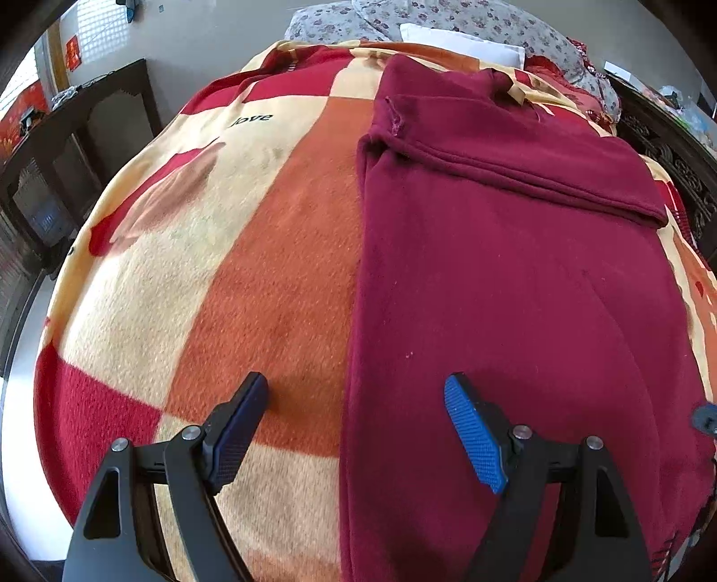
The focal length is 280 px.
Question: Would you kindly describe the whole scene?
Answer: A bed is covered with a blanket of cream, orange and red blocks, and a maroon piece of fabric is spread on it with its far end folded over. Floral fabric and a white item lie at the far end, with a dark chair on the left and dark carved furniture on the right. Two black gripper fingers with blue pads reach in from the bottom of the view.

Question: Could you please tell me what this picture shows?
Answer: A black two-fingered gripper with blue pads is held over a bed on which a piece of maroon fabric, partly folded over, lies on a multicoloured checked blanket.

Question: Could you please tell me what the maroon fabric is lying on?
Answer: On the checked blanket.

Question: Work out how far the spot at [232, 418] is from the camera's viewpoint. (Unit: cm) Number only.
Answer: 8.0

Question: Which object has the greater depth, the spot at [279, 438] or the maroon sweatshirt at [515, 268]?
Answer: maroon sweatshirt at [515, 268]

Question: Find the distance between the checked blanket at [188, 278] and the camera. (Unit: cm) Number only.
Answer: 14.0

